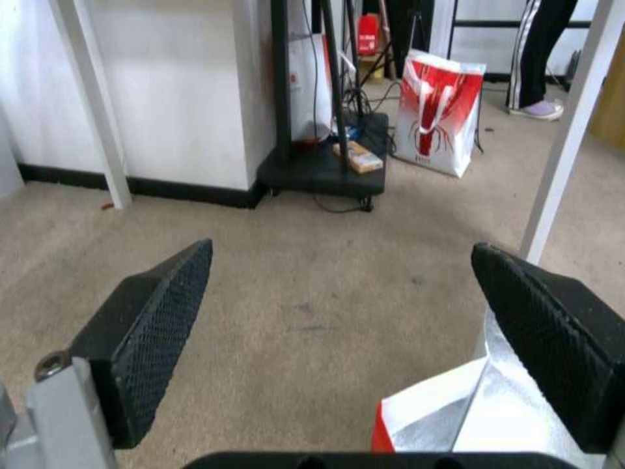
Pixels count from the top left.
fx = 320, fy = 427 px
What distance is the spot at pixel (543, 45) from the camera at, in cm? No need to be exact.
That's 171 cm.
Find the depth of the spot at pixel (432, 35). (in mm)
About 2537 mm from the camera.
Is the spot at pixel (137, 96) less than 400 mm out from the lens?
No
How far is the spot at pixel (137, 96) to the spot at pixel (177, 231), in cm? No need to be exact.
They're about 34 cm apart.
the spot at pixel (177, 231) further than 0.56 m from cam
Yes
